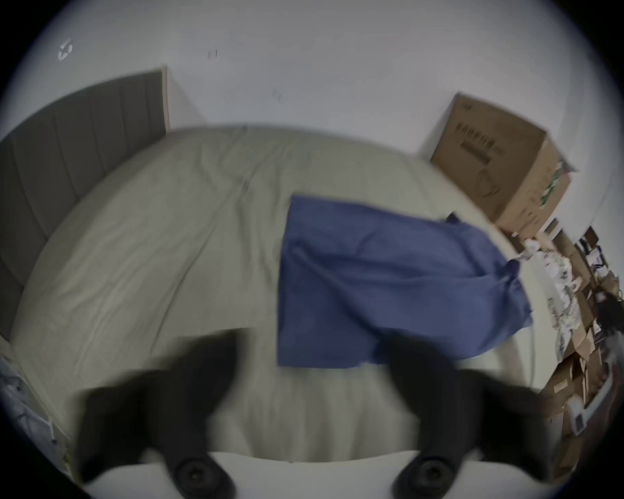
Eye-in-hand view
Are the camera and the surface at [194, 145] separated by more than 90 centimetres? no
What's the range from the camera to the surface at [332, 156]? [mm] ~568 millimetres
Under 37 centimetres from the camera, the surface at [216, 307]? yes
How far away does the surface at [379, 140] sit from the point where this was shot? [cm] ~90.2 centimetres
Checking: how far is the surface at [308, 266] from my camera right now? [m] ~0.255 metres
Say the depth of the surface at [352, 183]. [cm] ~45.8 centimetres
